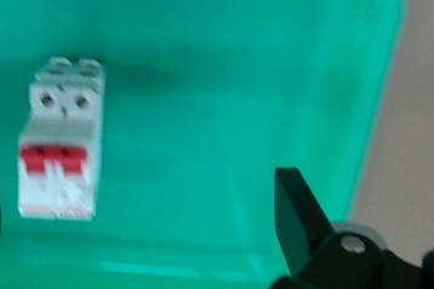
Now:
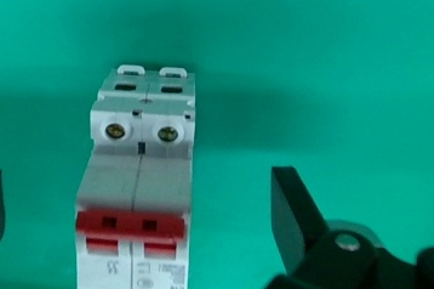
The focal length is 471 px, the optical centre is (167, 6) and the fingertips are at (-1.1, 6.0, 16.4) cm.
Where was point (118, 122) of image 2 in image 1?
[48, 94]
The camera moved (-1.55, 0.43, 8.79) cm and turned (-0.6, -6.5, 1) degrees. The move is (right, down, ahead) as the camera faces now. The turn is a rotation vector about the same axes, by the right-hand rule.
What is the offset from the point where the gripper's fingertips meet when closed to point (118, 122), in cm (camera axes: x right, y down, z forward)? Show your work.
In image 1: (48, 94)
Lens distortion: small
With the camera's turn undone = (48, 94) rotated by (0.6, 6.5, -1) degrees = (105, 89)
Disparity in y = 89 − 122 = -33 px
Pixels from centre = 89 − 6 = 83 px
Depth = (focal length × move down − pixels from centre × move ahead) ÷ disparity = (471 × 0.43 − 83 × 8.79) ÷ (-33) = (202.53 − 729.57) ÷ (-33) = -527.04 ÷ (-33) = 16.0 cm
Right of the camera = (x − centre x) × depth ÷ focal length = (118 − 167) × 16.0 ÷ 471 = -1.7 cm
Down from the camera = (y − centre y) × depth ÷ focal length = (122 − 6) × 16.0 ÷ 471 = 3.9 cm
From the fingertips = (right, down, depth) − fingertips = (-1.7, 3.9, 16.0) − (-1.1, 6.0, 16.4) = (-0.6, -2.1, -0.4) cm
Would the fingertips close on that exact spot? no
